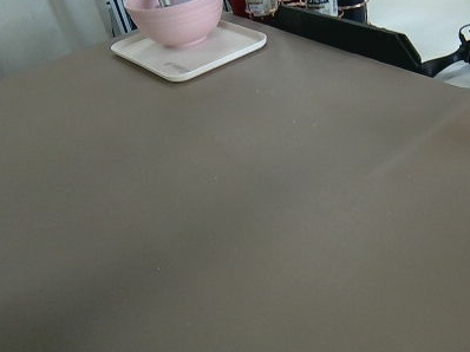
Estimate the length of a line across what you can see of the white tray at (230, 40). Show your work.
True size ≈ 26.4 cm
Edges: (132, 61), (264, 41)
Size in the image = √((264 - 132)² + (61 - 41)²) = 134 px
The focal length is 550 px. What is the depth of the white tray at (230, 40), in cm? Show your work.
Depth = focal length · true size / size in the image = 550 · 26.4 / 134 = 108.4 cm
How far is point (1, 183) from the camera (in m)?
0.777
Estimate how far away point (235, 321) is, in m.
0.503
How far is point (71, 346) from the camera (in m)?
0.508
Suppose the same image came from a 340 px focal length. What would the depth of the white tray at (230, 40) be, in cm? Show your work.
Depth = focal length · true size / size in the image = 340 · 26.4 / 134 = 67.0 cm
